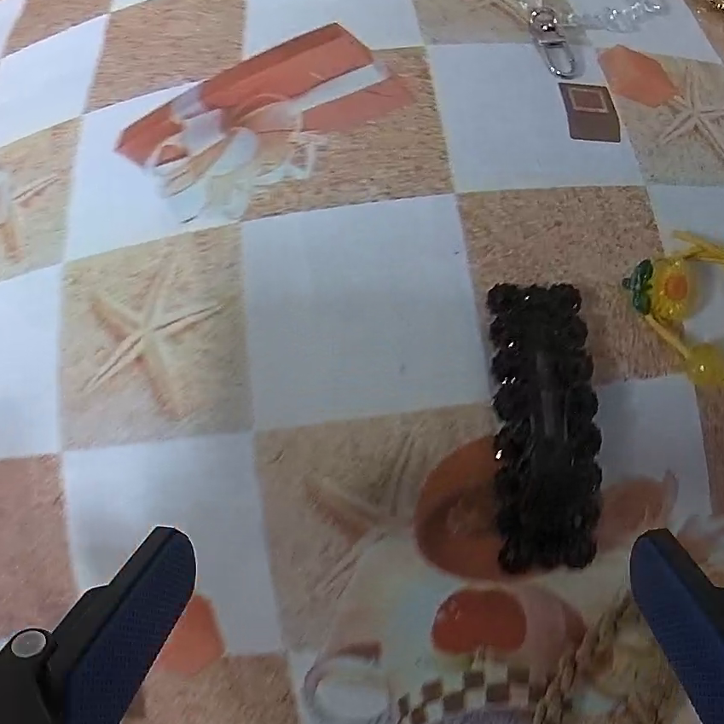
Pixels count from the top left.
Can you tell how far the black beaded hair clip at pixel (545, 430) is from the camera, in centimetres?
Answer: ~13.6 cm
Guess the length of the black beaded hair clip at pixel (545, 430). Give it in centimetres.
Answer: ~7.8 cm
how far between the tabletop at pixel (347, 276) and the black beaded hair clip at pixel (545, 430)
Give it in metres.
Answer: ~0.070 m
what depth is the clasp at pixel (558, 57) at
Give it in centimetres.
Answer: ~16.4 cm
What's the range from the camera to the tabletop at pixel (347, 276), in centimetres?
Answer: ~14.9 cm
